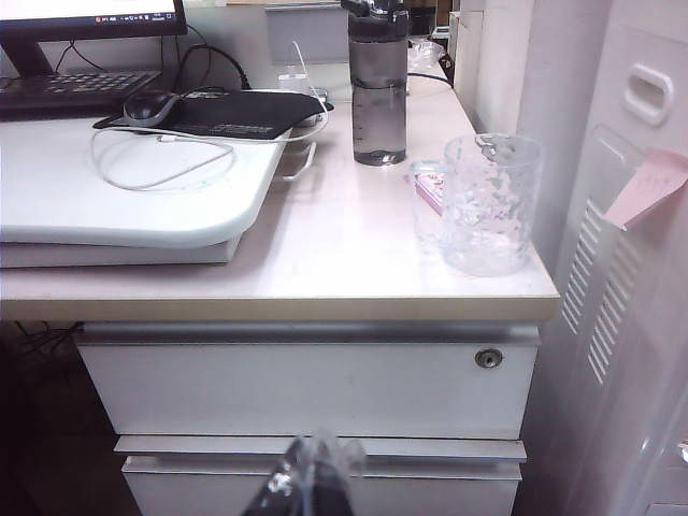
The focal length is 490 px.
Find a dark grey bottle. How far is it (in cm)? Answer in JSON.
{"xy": [378, 91], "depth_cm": 59.1}
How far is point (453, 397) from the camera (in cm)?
47.4
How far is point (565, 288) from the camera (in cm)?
66.4
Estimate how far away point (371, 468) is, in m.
0.519
